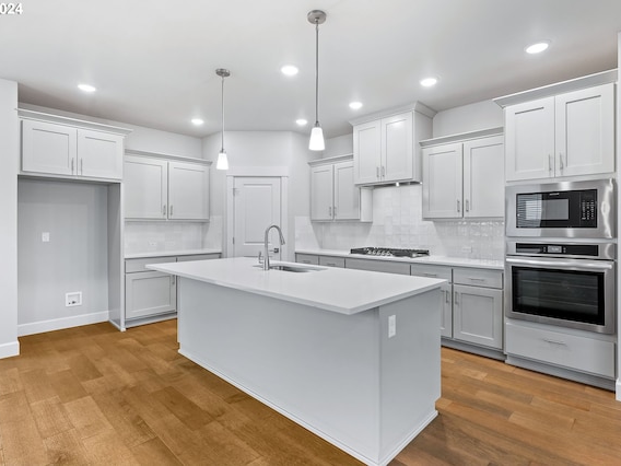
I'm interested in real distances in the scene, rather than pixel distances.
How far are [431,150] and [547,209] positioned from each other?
1468 millimetres

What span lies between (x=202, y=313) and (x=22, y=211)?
2.71 m

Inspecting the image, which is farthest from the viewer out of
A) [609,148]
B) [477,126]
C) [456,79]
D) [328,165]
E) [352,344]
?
[328,165]

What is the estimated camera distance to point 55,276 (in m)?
4.52

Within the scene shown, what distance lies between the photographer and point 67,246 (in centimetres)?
460

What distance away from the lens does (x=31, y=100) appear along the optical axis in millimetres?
4126

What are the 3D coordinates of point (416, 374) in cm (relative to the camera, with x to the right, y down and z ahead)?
(65, 87, 220)

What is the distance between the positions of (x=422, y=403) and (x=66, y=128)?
173 inches

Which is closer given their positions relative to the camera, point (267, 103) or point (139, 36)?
point (139, 36)

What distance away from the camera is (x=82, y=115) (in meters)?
4.73

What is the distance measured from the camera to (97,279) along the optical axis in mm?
4826

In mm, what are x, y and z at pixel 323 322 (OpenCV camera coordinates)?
(80, 543, 2196)

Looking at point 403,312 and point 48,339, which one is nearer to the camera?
point 403,312

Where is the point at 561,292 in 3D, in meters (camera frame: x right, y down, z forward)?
(2.07, 0.49, 2.89)

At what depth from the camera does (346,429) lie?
81.0 inches

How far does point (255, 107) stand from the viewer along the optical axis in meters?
4.34

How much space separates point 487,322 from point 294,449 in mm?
2246

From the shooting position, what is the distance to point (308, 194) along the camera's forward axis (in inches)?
217

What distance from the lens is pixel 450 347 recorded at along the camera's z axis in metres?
3.74

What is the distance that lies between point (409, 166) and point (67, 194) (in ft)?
13.8

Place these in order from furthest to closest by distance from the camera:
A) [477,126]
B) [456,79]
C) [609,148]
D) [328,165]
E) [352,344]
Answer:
[328,165] → [477,126] → [456,79] → [609,148] → [352,344]

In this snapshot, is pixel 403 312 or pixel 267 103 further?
pixel 267 103

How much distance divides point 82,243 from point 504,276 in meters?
4.92
